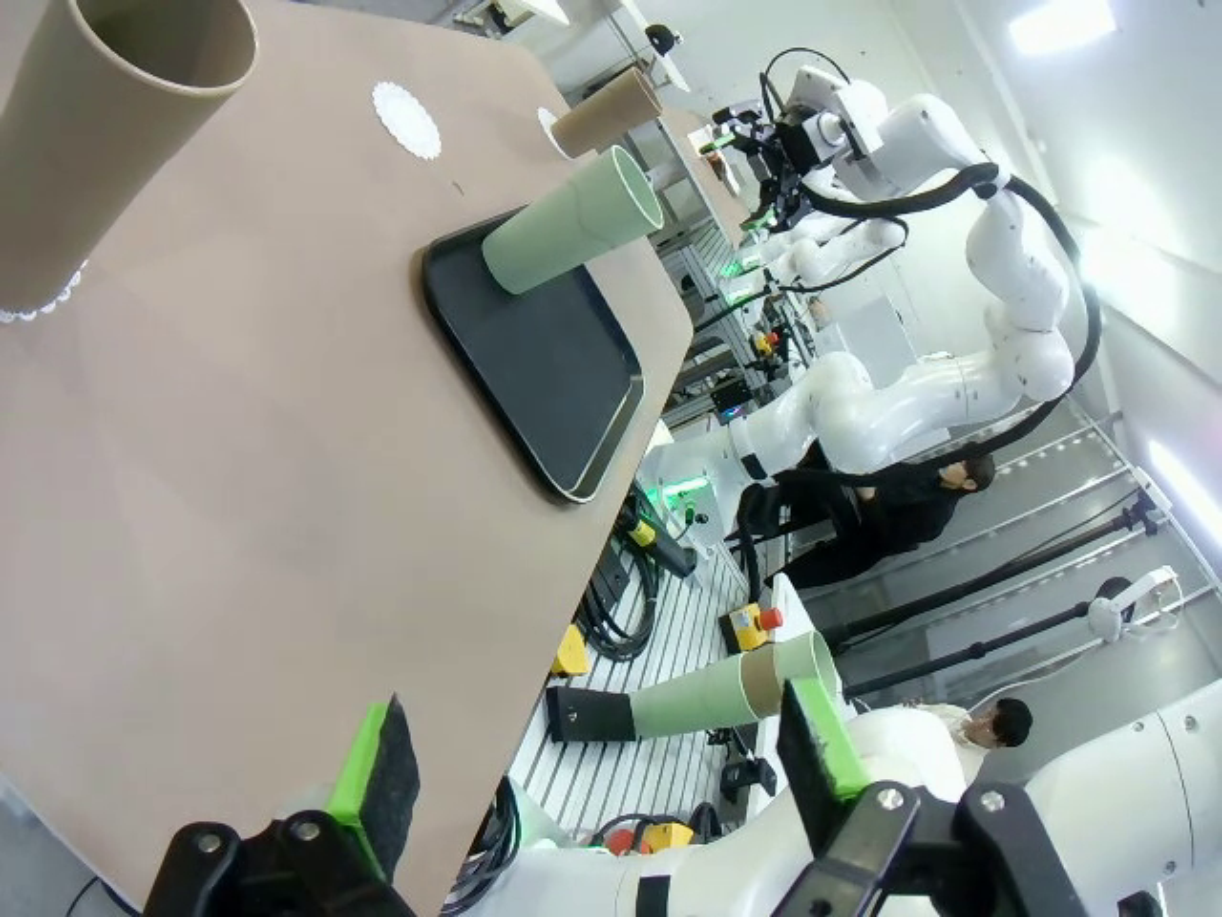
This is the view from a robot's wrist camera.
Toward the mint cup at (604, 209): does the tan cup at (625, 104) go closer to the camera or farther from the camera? closer
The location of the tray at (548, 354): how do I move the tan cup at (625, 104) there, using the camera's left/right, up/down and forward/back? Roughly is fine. left: 8 cm / down: 42 cm / back: 25 cm
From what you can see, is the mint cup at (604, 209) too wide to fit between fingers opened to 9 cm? nope
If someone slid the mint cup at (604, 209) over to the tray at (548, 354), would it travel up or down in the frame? down
